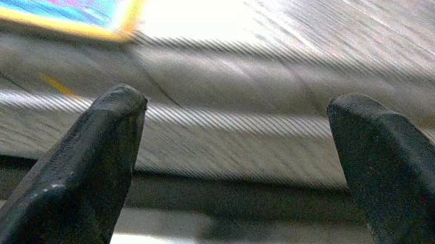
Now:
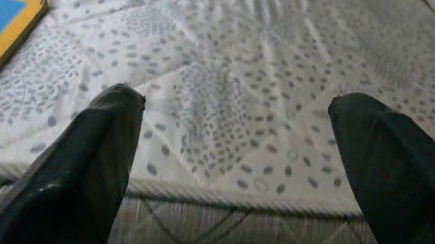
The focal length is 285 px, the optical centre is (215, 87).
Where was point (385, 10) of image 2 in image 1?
out of view
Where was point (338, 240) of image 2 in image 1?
out of view
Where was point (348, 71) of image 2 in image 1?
out of view
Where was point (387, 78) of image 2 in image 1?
out of view
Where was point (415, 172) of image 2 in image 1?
on the gripper
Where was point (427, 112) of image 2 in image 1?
out of view
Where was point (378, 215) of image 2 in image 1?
on the gripper
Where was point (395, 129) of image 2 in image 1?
on the gripper
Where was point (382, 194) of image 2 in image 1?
on the gripper
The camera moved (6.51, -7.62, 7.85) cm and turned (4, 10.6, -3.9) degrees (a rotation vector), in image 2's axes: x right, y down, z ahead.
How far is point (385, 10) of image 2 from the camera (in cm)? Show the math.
Same point in image 1: out of view, so can't triangulate
Estimated depth ~ 51.1 cm
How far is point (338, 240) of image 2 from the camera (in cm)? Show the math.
Same point in image 1: out of view, so can't triangulate
Estimated depth ~ 21.0 cm
